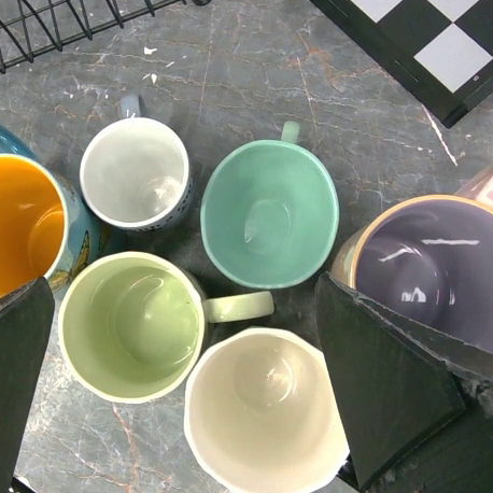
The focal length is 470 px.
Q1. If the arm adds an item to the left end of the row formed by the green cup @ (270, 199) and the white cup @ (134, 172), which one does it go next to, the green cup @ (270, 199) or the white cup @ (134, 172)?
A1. the white cup

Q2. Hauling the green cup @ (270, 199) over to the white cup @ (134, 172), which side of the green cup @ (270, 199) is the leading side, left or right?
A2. left

